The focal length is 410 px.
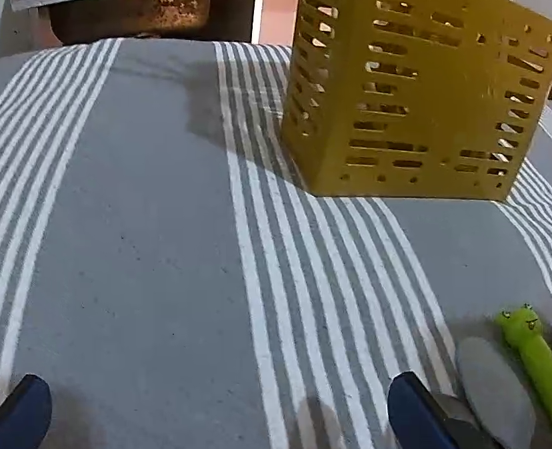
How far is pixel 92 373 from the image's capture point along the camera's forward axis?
126 mm

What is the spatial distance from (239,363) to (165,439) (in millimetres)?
39

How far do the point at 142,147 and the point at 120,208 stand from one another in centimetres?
5.6

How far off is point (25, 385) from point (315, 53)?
0.655 feet

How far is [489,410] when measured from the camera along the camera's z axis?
131 millimetres

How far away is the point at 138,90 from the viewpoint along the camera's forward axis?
28.8 cm

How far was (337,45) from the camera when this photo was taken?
182 mm

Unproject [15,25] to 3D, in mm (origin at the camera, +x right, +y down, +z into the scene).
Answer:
(-862, -726, 1101)

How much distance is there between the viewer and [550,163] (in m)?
0.33

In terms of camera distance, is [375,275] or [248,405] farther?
[375,275]

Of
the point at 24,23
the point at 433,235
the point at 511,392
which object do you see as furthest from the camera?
the point at 24,23

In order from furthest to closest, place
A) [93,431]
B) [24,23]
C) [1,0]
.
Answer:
1. [24,23]
2. [1,0]
3. [93,431]

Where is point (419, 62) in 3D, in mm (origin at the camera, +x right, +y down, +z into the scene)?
(73, -81, 186)

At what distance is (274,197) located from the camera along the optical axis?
0.22 m

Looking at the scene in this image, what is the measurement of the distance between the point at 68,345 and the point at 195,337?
0.05 meters

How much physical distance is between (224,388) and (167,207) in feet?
0.32

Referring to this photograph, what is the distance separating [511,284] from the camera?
195 mm

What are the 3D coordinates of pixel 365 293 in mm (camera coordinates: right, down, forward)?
(39, 29, 175)

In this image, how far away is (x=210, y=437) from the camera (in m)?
0.12

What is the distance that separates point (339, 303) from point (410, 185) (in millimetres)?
101

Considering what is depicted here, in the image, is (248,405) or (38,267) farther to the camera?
(38,267)

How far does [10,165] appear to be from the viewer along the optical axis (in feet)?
0.67

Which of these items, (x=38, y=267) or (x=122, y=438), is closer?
(x=122, y=438)
